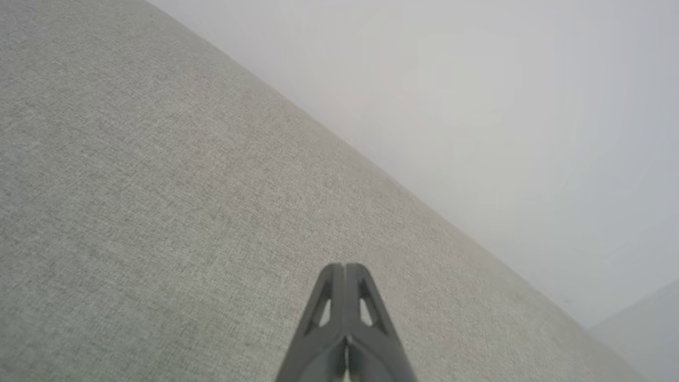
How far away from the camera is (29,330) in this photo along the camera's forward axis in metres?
0.141

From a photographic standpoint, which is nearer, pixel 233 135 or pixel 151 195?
pixel 151 195

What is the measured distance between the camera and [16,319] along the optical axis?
141 millimetres

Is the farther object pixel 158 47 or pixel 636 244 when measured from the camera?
pixel 636 244

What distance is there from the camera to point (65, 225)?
0.177 meters

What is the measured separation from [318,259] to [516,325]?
0.692 ft

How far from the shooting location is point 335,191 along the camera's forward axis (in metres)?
0.330

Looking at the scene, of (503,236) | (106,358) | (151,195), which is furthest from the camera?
(503,236)

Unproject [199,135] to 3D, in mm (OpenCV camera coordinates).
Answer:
(-100, -39, 282)

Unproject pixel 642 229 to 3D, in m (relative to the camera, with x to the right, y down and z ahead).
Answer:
(0.523, 0.066, 0.641)

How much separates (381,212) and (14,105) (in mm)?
260

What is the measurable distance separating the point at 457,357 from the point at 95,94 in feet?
0.973

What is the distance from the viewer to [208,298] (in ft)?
0.634

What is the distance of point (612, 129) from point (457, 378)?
1.632ft

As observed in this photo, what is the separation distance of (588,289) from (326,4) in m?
0.697

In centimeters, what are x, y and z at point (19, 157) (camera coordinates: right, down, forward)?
(-15.5, -1.6, 18.8)

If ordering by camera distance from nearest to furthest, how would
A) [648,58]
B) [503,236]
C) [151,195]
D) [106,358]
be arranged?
[106,358] < [151,195] < [648,58] < [503,236]

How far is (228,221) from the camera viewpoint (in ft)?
0.777

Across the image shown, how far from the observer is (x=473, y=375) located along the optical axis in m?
0.259

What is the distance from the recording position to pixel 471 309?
12.45 inches

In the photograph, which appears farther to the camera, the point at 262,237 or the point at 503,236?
the point at 503,236

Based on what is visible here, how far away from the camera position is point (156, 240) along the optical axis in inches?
7.86

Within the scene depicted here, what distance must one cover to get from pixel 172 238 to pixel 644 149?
66.2 cm
